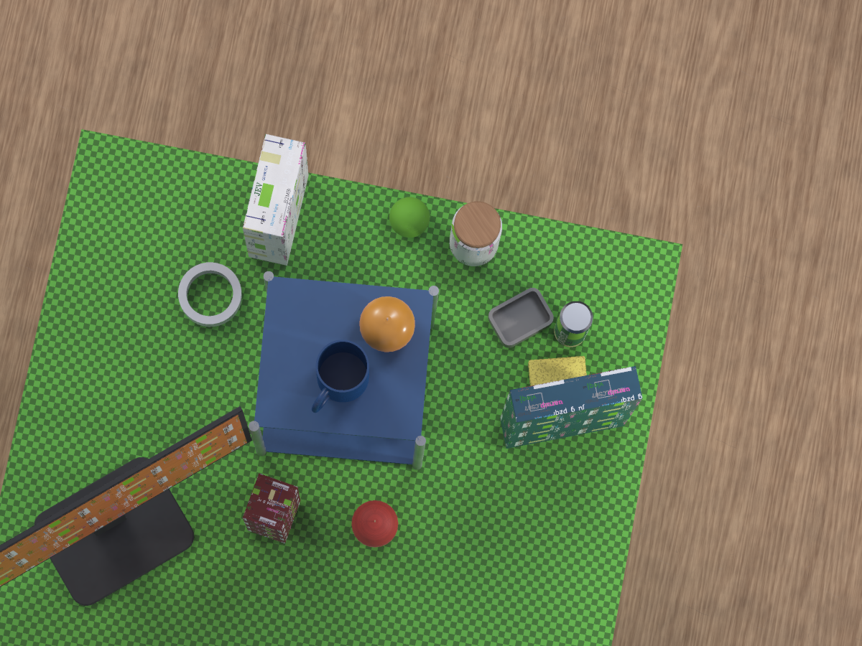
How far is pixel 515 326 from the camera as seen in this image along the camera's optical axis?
432.9 cm

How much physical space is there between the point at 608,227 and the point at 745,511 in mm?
608

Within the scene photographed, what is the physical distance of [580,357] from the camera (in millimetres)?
4299

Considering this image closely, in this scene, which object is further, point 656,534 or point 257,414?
point 656,534

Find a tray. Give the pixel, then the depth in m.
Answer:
(520,317), 4.332 m

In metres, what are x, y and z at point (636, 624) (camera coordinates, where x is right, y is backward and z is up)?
(0.389, -4.992, -0.569)

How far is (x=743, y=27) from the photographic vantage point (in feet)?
17.09

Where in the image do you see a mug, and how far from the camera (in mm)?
(341, 372), 4012 mm

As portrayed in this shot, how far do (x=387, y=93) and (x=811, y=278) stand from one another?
899 mm

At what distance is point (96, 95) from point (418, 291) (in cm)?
133.7

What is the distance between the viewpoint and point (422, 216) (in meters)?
4.30

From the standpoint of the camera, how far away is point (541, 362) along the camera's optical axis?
429.6cm

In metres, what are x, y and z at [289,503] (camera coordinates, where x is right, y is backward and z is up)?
(-0.219, -4.080, -0.279)

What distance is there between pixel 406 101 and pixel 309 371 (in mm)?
1263

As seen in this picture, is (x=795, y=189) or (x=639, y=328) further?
(x=795, y=189)

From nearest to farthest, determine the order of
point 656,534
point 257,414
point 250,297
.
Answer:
point 257,414 → point 250,297 → point 656,534

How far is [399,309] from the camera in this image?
156.02 inches

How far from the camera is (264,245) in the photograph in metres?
4.22

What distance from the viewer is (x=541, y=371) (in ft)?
14.09
